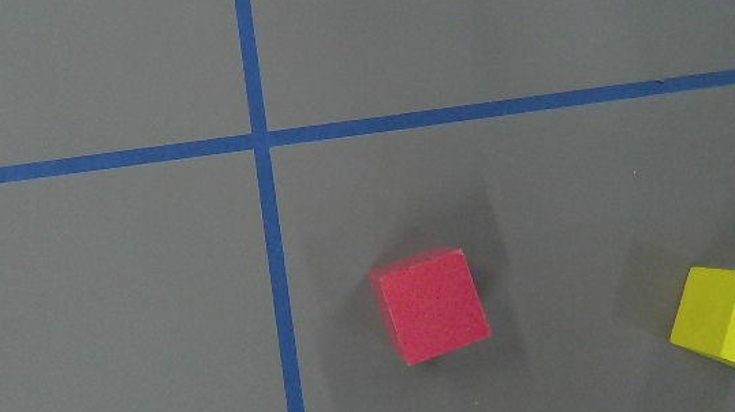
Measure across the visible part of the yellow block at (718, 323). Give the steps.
Physical size ≈ 5.2 cm
Opposite edges: (709, 357), (733, 270)
Apparent size = √((733 − 709)² + (357 − 270)²) = 90 px
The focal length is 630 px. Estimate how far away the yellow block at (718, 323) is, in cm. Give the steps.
Distance = focal length × physical size ÷ apparent size = 630 × 5.2 ÷ 90 = 36.4 cm
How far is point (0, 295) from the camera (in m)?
0.382
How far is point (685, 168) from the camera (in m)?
0.415
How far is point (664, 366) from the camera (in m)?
0.399
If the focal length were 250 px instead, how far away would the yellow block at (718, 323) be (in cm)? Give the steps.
Distance = focal length × physical size ÷ apparent size = 250 × 5.2 ÷ 90 = 14.4 cm
